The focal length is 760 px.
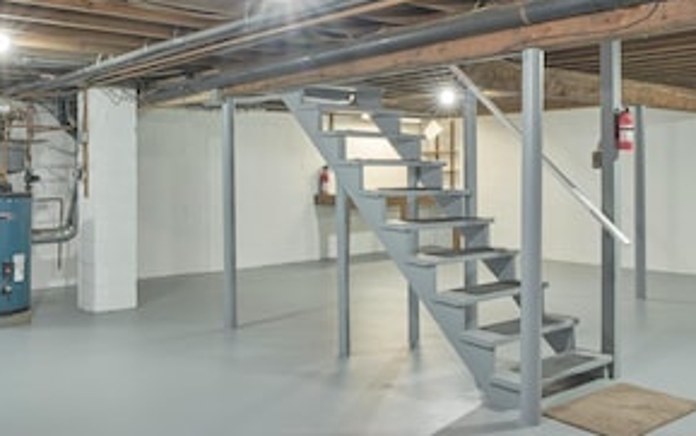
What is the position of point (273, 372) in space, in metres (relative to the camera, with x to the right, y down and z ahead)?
(-0.46, 0.97, 4.71)

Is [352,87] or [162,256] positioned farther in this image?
[162,256]

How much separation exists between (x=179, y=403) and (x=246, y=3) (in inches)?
86.8

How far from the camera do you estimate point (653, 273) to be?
9080 millimetres

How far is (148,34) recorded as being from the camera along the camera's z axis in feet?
16.5

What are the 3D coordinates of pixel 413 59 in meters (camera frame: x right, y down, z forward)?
(0.39, -0.93, 4.58)

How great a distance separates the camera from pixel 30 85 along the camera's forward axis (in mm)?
7155

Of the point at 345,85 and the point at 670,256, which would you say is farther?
the point at 670,256

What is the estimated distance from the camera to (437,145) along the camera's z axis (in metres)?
11.3

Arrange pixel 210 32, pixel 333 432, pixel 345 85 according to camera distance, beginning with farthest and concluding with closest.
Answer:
pixel 345 85
pixel 210 32
pixel 333 432

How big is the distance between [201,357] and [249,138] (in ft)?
17.3

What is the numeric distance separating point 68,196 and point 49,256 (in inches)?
27.3

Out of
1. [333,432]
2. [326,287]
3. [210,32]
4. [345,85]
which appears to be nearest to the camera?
[333,432]

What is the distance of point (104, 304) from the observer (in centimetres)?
685

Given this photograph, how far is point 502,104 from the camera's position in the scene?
32.2 ft

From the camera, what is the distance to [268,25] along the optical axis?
4344 millimetres

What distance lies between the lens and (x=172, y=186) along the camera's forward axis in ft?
30.3

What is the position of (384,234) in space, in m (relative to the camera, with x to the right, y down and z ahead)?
(0.22, 0.11, 4.61)

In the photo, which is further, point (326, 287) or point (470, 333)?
point (326, 287)

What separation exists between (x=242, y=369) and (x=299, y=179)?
19.4ft

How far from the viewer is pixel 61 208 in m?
8.43

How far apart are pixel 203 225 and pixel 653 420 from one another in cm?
672

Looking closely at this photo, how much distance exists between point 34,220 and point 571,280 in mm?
5946
